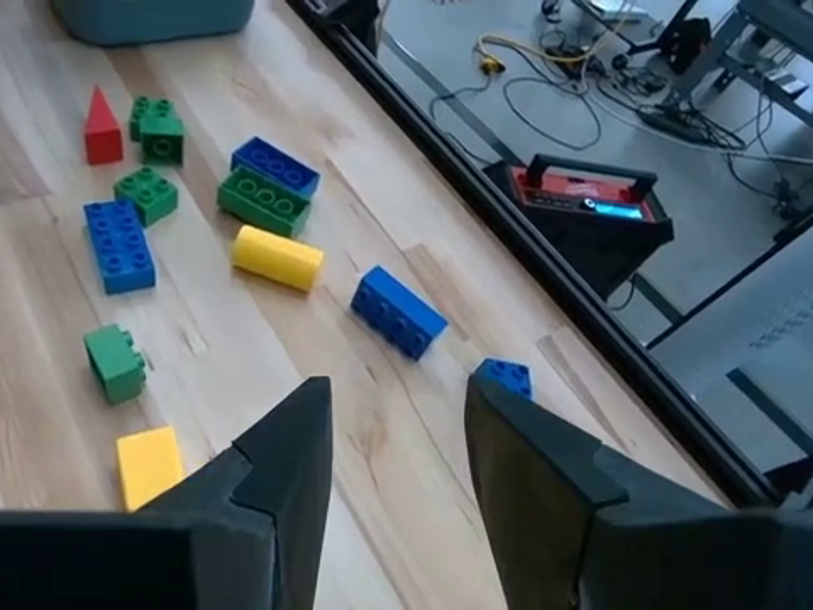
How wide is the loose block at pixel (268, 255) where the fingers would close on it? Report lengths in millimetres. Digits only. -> 32
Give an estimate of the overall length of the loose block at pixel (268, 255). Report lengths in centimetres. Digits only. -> 6.5
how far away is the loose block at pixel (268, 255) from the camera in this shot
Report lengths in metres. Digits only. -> 0.379
